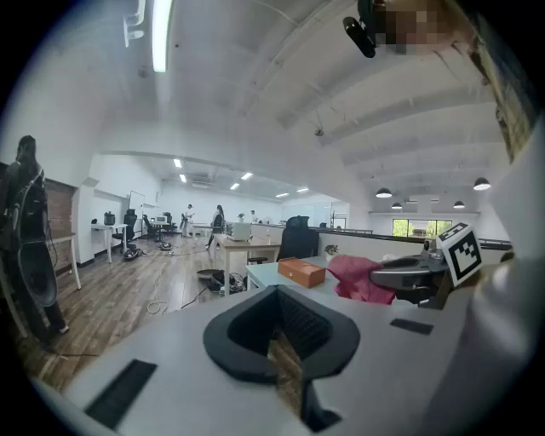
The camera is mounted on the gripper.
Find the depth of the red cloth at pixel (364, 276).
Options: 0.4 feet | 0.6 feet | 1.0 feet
0.6 feet
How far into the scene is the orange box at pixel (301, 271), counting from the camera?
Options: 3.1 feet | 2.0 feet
2.0 feet
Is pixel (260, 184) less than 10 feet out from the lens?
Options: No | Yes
No
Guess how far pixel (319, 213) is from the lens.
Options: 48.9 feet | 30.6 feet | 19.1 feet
19.1 feet
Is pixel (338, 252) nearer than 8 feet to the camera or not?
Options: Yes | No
Yes
